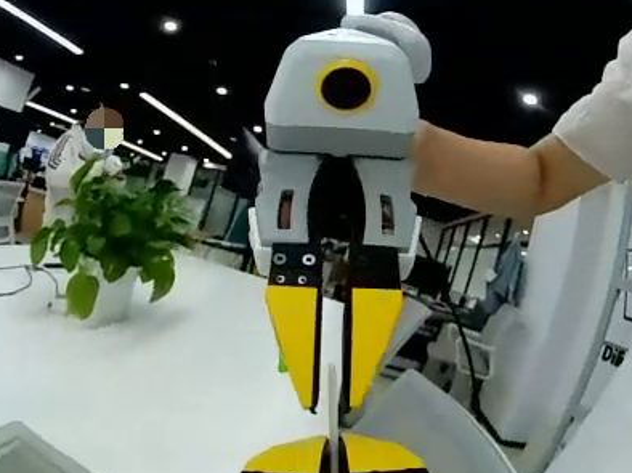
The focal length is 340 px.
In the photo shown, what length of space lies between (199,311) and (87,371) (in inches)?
19.19

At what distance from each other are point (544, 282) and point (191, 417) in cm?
250.3

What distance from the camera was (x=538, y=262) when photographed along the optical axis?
2.280 metres

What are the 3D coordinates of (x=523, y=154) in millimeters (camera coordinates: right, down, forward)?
(238, -104, 333)

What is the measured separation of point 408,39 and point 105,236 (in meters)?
0.593

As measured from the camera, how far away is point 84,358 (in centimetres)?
41.6

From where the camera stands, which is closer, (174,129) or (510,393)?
(510,393)

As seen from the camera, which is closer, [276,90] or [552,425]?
[276,90]

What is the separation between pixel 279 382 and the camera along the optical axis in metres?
0.584

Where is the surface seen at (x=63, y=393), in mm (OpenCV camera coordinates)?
(-332, 185, 309)

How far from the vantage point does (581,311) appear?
1612mm

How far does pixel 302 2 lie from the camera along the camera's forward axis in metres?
2.599

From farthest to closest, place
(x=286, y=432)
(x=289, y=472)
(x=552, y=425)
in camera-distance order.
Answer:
(x=552, y=425) → (x=286, y=432) → (x=289, y=472)

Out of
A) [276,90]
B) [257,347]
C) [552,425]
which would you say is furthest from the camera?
[552,425]

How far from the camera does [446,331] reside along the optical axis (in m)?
2.614

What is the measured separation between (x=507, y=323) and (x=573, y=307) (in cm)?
76.4

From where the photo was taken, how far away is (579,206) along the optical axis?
1784mm

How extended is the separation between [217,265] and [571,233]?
2.355m

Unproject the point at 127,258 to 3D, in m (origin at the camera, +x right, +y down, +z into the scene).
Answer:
(-0.359, 0.031, 0.572)

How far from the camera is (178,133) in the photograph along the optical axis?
5297 mm

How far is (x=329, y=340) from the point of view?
970mm

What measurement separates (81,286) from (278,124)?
55.2 centimetres
